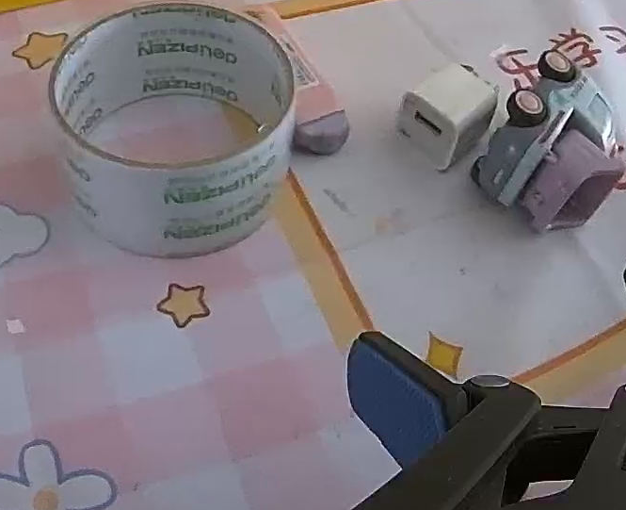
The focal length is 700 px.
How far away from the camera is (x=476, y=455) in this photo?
85mm

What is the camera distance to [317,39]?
30.2 cm

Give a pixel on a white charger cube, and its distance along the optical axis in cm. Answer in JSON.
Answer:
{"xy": [444, 115], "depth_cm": 24.8}

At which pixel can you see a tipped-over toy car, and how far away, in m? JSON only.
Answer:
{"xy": [548, 143], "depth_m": 0.230}

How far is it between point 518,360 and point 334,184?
9.1 cm

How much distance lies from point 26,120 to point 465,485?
23.5 cm

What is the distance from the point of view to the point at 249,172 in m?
0.211

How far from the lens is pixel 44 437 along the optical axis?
7.48 inches

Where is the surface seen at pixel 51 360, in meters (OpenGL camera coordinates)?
(-0.079, -0.034, -0.204)

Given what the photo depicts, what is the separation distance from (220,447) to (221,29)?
0.145 m

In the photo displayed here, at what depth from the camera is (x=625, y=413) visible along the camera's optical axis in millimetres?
92

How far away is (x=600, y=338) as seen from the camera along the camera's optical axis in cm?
23.2

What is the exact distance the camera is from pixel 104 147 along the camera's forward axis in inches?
10.03

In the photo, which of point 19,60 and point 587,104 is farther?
point 19,60

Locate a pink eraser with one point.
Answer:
(313, 110)

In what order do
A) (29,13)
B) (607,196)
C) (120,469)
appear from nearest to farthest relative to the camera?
(120,469), (607,196), (29,13)

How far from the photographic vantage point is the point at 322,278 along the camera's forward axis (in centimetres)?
23.3

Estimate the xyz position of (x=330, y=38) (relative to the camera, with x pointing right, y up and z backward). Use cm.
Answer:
(1.0, 9.5, -30.4)

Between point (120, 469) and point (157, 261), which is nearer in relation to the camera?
point (120, 469)

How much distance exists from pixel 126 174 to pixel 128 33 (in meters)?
0.074
